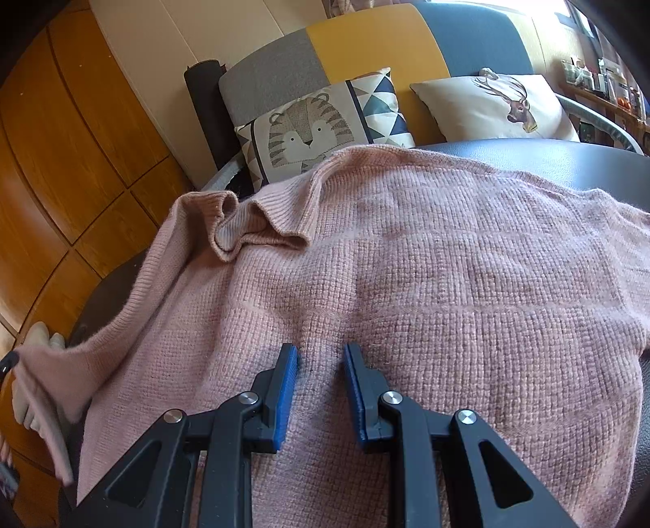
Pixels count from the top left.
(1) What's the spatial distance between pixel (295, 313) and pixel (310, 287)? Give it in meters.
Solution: roughly 0.018 m
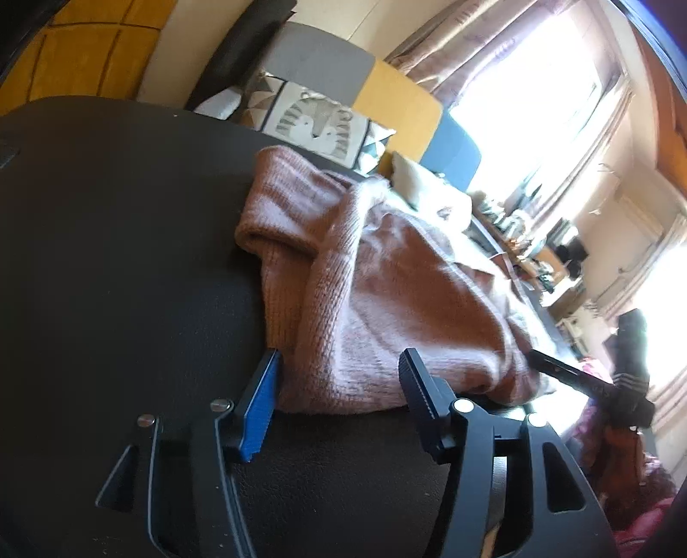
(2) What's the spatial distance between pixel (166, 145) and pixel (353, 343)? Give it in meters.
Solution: roughly 0.267 m
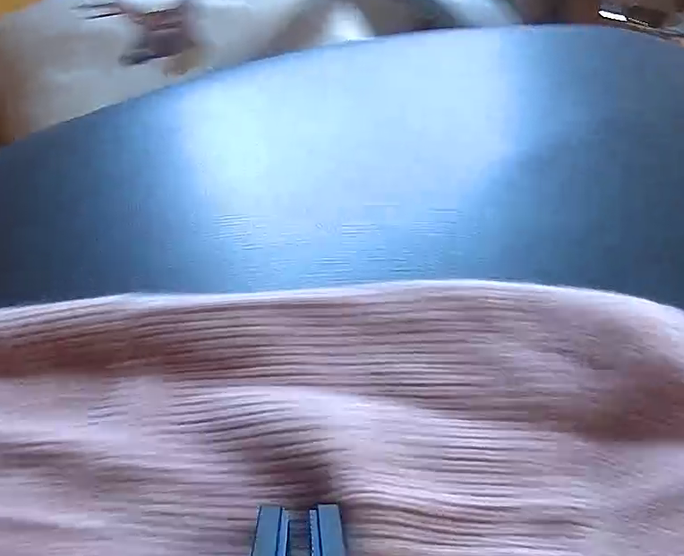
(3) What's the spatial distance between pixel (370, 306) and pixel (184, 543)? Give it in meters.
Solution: roughly 0.076 m
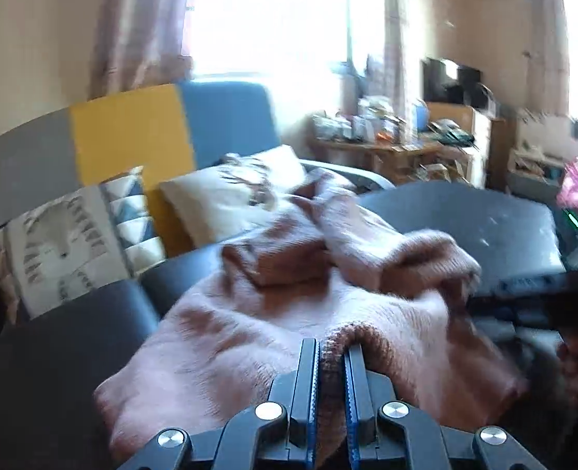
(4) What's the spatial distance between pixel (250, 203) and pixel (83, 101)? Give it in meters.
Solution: roughly 0.789 m
